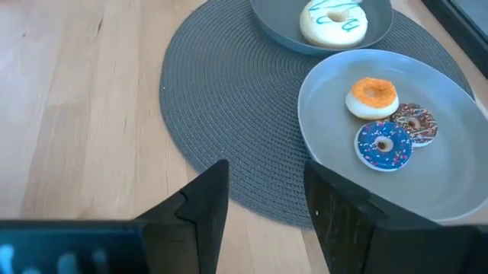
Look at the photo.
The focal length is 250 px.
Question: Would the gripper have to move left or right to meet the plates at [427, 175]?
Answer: right

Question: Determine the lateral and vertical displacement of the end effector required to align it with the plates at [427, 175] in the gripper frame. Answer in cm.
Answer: right 16.5 and down 6.2

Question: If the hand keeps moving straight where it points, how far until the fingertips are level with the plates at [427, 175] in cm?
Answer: 11.2

